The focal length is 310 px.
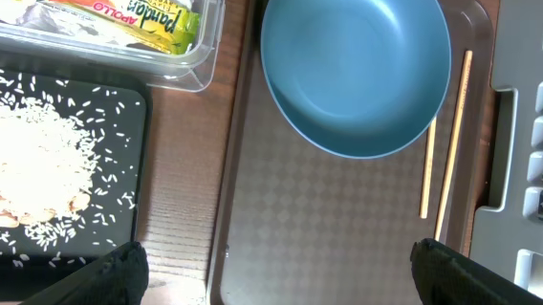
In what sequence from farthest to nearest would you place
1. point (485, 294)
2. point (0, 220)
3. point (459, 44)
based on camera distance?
point (459, 44), point (0, 220), point (485, 294)

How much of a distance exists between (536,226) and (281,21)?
34.6 centimetres

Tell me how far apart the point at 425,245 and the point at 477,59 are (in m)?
0.393

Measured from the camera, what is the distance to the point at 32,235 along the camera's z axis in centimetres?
27.4

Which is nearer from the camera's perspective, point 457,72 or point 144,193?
point 144,193

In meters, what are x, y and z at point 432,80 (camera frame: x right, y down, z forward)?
(0.170, -0.076, 0.321)

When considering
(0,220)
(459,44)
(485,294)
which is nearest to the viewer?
(485,294)

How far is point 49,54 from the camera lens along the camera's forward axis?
0.262 meters

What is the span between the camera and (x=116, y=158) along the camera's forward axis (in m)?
0.287

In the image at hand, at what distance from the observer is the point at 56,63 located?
27.0 cm

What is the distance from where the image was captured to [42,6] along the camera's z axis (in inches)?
9.30

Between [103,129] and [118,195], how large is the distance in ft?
0.202

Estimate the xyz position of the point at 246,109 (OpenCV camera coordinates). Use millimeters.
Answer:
(-26, -44, 316)

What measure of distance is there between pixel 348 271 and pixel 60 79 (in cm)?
34.7

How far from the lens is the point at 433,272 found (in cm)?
8.0

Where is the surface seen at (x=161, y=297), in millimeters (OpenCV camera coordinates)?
(-107, 141, 304)

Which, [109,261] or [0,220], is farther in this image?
[0,220]

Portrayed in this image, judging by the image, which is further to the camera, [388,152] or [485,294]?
[388,152]

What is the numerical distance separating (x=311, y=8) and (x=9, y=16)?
25.6 centimetres

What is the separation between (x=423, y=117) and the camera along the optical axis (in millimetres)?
315

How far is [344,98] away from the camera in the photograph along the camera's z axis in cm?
33.5

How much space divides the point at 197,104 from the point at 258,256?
0.550 ft

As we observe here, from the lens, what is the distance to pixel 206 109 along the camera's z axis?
0.307m
